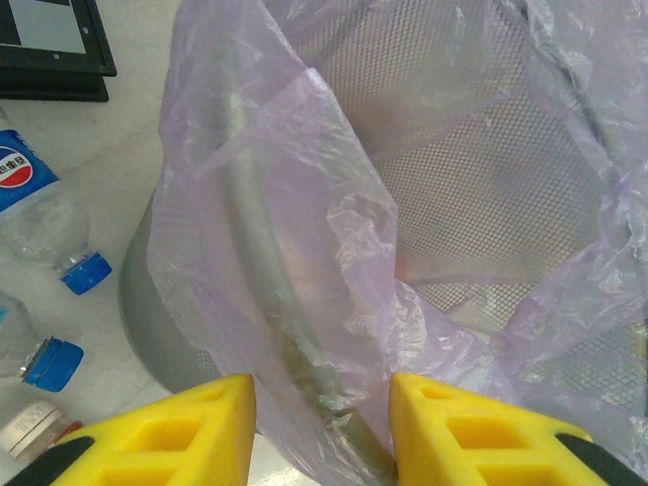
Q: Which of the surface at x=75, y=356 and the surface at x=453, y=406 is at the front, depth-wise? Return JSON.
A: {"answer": "surface at x=453, y=406"}
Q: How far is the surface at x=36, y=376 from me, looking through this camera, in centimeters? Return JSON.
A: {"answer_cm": 24.3}
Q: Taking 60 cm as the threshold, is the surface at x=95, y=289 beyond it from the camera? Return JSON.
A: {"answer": false}
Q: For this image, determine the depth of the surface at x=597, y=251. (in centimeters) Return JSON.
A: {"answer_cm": 23.3}
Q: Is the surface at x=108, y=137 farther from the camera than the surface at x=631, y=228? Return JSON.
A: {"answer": true}
